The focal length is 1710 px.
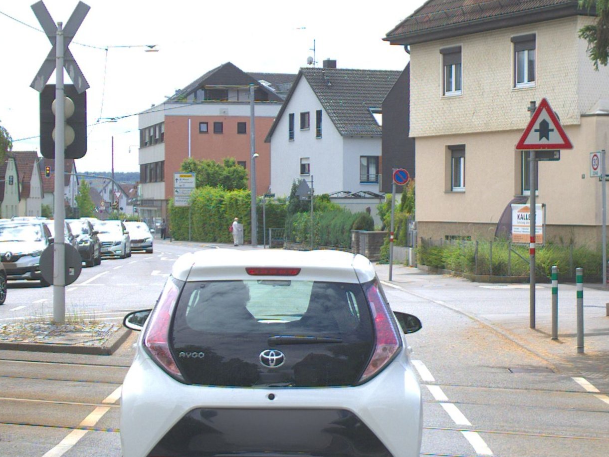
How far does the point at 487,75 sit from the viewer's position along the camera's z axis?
4848 centimetres

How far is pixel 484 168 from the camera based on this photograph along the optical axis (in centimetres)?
4880

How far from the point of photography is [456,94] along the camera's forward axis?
5009 centimetres

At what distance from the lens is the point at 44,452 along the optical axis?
12150 mm

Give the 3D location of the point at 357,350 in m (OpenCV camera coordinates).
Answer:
(0.26, 0.61, 8.52)

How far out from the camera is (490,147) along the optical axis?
48.6 metres

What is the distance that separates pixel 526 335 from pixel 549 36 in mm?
22799

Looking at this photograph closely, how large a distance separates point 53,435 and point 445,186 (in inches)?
1509

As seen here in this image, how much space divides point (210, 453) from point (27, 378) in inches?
373

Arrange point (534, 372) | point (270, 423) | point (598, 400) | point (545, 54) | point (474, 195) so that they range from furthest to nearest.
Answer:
point (474, 195) → point (545, 54) → point (534, 372) → point (598, 400) → point (270, 423)

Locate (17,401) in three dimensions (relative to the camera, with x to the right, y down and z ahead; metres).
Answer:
(-2.59, 1.55, 15.42)

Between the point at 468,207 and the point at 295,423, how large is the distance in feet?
137

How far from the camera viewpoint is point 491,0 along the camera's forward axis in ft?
158

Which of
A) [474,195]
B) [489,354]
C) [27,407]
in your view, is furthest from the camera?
[474,195]

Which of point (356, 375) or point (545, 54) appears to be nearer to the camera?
point (356, 375)

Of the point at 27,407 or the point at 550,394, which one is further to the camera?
the point at 550,394

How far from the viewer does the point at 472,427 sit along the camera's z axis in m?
13.9

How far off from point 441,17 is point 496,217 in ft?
20.9

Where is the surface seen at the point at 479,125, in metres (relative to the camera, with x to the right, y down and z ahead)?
(5.00, -2.92, 48.91)

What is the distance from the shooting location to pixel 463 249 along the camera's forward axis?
4572cm

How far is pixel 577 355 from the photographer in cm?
2011

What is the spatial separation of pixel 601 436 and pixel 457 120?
3699 cm
